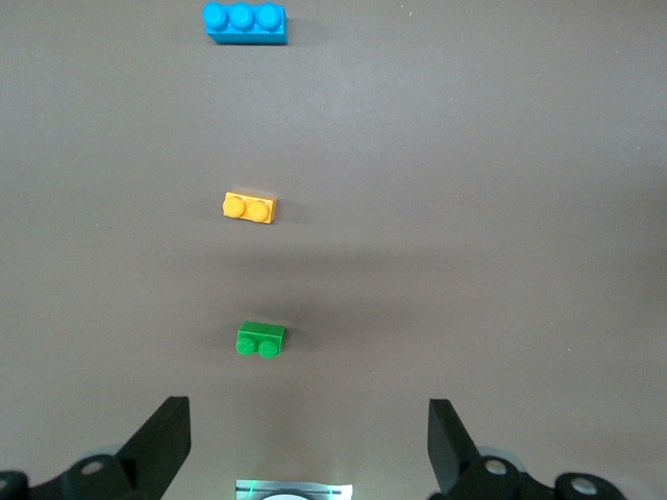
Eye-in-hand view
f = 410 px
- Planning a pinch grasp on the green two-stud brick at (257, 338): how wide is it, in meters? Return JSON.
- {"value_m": 0.062}
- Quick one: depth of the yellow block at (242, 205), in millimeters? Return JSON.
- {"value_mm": 530}
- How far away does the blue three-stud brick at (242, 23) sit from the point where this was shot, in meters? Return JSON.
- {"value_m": 0.470}
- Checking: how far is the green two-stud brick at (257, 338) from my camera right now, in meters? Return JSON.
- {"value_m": 0.574}
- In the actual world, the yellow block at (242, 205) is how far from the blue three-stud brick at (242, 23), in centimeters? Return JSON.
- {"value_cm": 21.6}
